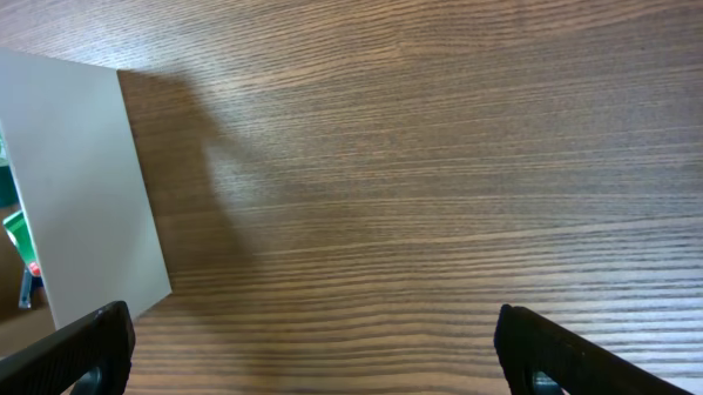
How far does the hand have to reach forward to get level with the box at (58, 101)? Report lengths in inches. 6.5 inches
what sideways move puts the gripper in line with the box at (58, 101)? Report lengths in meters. left 0.170 meters
